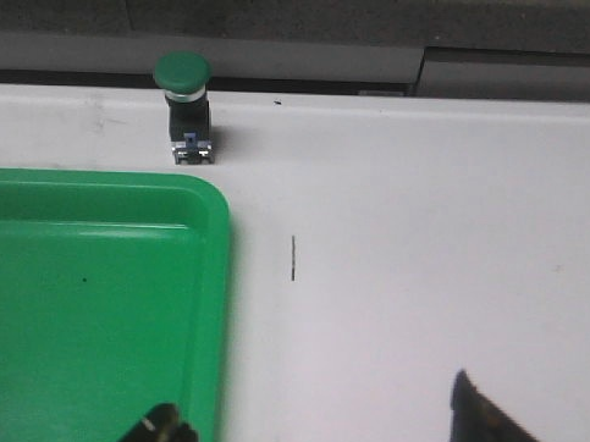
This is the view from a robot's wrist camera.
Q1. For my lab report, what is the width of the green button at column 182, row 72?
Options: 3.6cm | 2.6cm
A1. 3.6cm

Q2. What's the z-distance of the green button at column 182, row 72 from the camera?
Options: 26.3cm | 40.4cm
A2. 40.4cm

